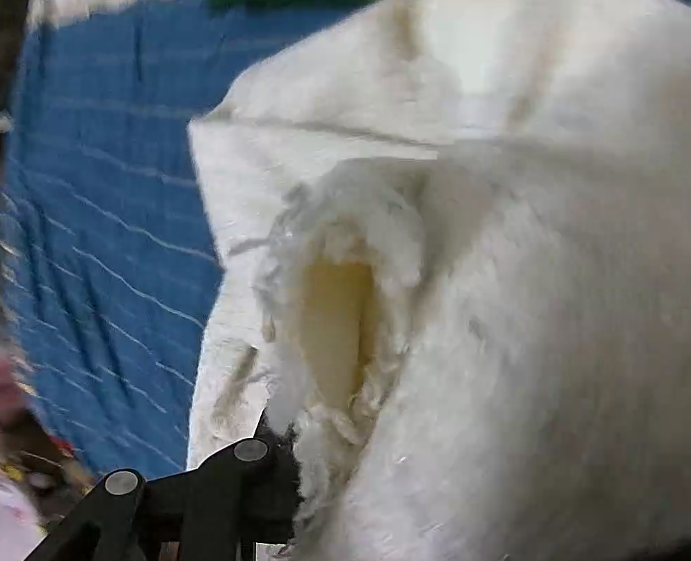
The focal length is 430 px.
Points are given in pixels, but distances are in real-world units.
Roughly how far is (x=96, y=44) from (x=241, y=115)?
343 mm

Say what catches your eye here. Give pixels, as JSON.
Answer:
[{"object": "white garment", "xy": [579, 273]}]

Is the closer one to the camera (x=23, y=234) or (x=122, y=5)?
(x=122, y=5)

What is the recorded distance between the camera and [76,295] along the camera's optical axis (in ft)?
1.513

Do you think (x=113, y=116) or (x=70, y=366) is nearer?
(x=113, y=116)

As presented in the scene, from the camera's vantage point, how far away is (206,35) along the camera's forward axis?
30.4 cm

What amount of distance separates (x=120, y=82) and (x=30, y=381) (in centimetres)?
58.1

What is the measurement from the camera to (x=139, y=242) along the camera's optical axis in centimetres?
36.9

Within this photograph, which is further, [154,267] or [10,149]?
[10,149]

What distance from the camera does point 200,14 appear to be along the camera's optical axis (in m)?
0.307

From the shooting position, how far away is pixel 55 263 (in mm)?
489

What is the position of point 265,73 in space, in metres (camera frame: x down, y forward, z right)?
(-0.122, 0.231, -0.049)

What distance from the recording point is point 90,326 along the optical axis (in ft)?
1.466

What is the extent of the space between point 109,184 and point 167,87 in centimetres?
12.7

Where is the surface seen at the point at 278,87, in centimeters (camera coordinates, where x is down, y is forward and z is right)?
(-11.0, 22.7, -3.9)

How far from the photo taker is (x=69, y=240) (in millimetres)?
457

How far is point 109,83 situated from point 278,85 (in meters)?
0.293

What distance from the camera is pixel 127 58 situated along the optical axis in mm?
365
